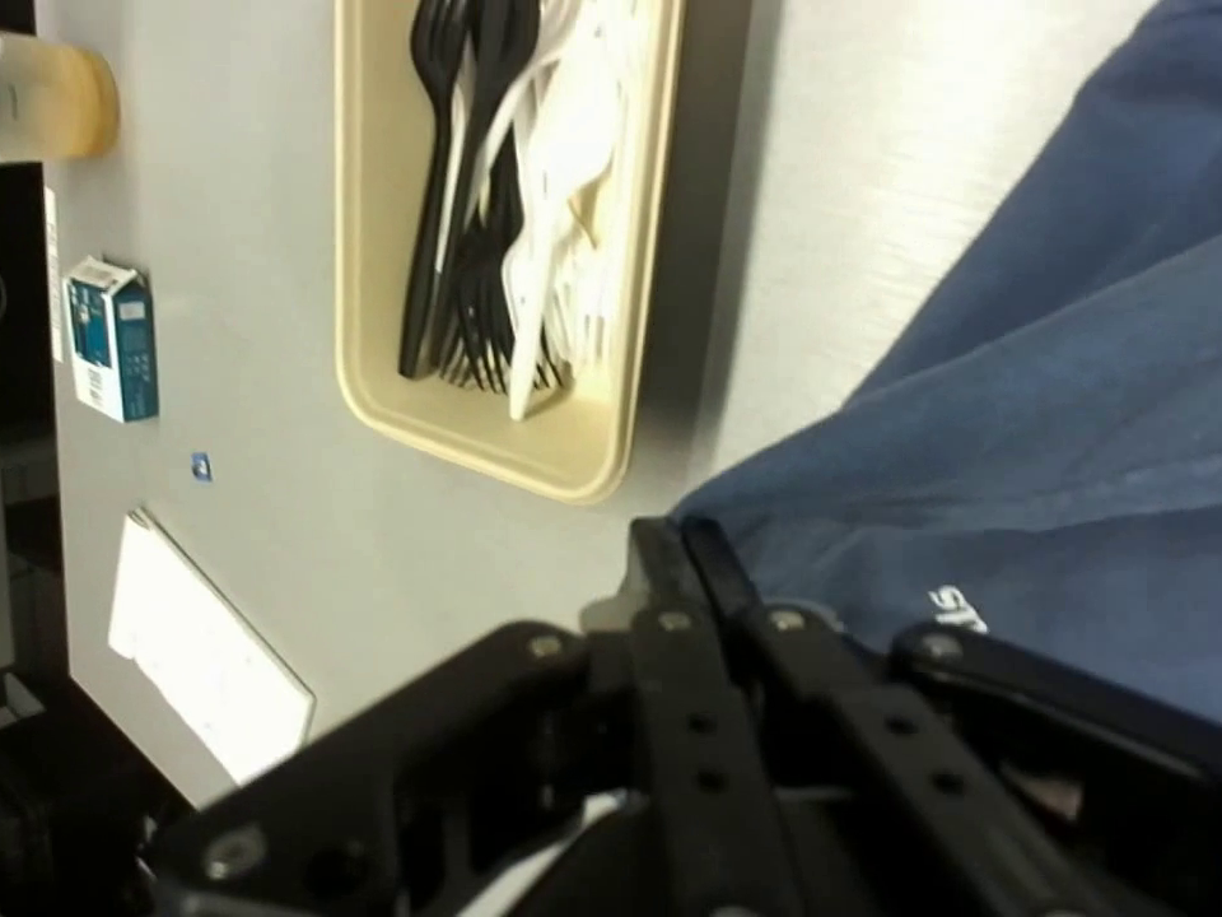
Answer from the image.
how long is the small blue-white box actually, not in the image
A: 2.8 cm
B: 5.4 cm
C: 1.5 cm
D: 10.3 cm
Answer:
D: 10.3 cm
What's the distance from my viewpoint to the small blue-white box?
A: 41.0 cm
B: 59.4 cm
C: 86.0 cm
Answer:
B: 59.4 cm
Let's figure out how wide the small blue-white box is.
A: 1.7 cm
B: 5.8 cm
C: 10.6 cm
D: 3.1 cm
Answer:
B: 5.8 cm
